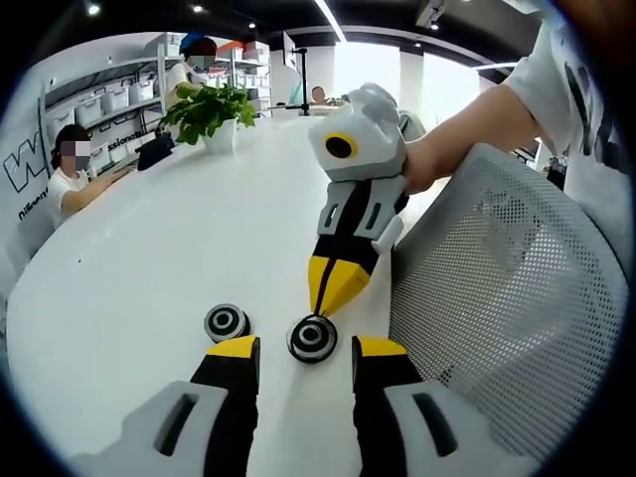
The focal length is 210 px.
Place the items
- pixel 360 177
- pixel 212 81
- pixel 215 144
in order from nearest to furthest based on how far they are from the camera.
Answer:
pixel 360 177 → pixel 215 144 → pixel 212 81

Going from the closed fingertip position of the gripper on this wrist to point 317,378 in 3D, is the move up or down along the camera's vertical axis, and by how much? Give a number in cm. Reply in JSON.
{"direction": "down", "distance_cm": 5.5}

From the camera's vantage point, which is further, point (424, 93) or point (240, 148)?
point (424, 93)

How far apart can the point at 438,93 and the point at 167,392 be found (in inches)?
201.72

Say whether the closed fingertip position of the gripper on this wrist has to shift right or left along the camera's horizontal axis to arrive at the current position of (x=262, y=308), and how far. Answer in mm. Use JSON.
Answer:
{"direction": "left", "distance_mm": 58}

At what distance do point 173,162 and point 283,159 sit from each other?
20.93 inches

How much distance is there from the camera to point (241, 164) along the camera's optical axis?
57.1 cm

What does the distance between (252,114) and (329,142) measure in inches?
25.43

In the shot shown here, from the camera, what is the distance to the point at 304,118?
1416 millimetres

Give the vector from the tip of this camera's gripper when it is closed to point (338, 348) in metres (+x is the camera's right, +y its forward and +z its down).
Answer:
(0.017, 0.059, 0.037)

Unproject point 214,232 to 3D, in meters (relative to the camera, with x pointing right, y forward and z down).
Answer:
(-0.163, 0.311, -0.017)

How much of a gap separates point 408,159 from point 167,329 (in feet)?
1.041

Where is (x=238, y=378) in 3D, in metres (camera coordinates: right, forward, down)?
(-0.030, 0.065, 0.052)

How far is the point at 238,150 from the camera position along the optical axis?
71.6cm

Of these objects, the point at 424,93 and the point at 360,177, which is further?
the point at 424,93

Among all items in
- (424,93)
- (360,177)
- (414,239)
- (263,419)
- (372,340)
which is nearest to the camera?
(372,340)

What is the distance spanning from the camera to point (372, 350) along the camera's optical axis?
3.48 inches

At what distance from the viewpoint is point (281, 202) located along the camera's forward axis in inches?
14.80

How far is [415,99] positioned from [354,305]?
16.554 ft

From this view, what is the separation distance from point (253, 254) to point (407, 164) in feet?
0.705

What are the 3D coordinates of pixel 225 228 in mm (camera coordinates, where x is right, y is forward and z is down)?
(-146, 317, -24)

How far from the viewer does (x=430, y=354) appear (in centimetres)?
15.3

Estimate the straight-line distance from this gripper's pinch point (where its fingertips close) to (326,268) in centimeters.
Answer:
6.6

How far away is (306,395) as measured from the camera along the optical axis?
0.140 m

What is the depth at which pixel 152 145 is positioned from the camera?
0.675 metres

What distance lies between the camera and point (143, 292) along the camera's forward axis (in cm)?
21.1

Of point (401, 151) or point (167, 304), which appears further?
point (167, 304)
